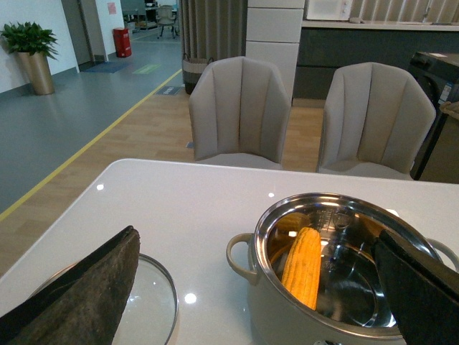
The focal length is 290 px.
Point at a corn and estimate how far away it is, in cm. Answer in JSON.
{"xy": [302, 269], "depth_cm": 38.6}
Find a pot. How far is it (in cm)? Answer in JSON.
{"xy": [351, 315], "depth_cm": 41.6}
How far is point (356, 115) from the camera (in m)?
1.34
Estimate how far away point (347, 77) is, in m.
1.28
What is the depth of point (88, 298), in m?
0.07
